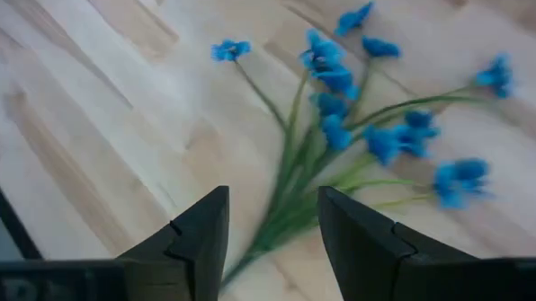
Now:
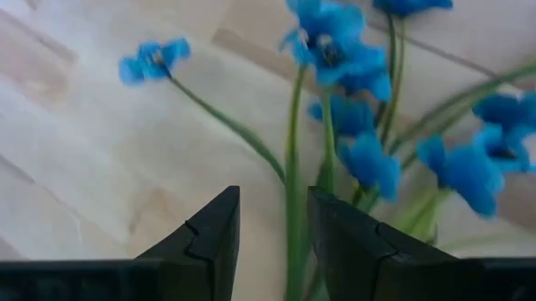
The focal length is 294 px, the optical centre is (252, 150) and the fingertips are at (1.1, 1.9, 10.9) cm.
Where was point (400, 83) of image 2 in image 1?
[363, 92]
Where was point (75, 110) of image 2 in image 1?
[170, 70]
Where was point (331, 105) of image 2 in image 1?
[321, 97]
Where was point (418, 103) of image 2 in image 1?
[372, 106]
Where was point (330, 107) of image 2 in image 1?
[320, 98]
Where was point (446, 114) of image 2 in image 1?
[384, 115]
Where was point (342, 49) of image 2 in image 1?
[329, 66]
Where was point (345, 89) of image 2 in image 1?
[330, 89]
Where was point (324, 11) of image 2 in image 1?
[320, 44]
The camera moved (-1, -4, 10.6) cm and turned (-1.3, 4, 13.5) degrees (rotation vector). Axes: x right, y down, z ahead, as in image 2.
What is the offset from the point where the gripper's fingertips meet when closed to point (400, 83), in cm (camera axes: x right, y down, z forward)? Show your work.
Match in image 1: (363, 92)
Lens distortion: small
With the camera's turn undone = (363, 92) rotated by (1.3, -4, -13.5) degrees = (324, 65)
Parallax in x = 324 − 400 = -76 px
Pixels from centre = 324 − 252 = 72 px
Depth = (focal length × move right − pixels from centre × move ahead) ÷ parallax = (294 × (-1) − 72 × 10.6) ÷ (-76) = (-294 − 763.2) ÷ (-76) = -1057.2 ÷ (-76) = 13.9 cm
Right of the camera = (x − centre x) × depth ÷ focal length = (400 − 252) × 13.9 ÷ 294 = 7.0 cm
Down from the camera = (y − centre y) × depth ÷ focal length = (83 − 150) × 13.9 ÷ 294 = -3.2 cm
From the fingertips = (right, down, depth) − fingertips = (7.0, -3.2, 13.9) − (1.1, 1.9, 10.9) = (5.9, -5.1, 3.0) cm
Would the fingertips close on that exact spot? no
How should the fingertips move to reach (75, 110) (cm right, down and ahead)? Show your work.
Match in image 1: (170, 70)
Lens distortion: small
With the camera's turn undone = (170, 70) rotated by (1.3, -4, -13.5) degrees = (129, 85)
Parallax in x = 129 − 75 = 54 px
Pixels from centre = 129 − 252 = -123 px
Depth = (focal length × move right − pixels from centre × move ahead) ÷ parallax = (294 × (-1) − (-123) × 10.6) ÷ 54 = (-294 − (-1303.8)) ÷ 54 = 1009.8 ÷ 54 = 18.7 cm
Right of the camera ≈ -11.4 cm
Down from the camera ≈ -2.6 cm
From the fingertips = (right, down, depth) − fingertips = (-11.4, -2.6, 18.7) − (1.1, 1.9, 10.9) = (-12.5, -4.5, 7.8) cm
Would the fingertips close on that exact spot? no
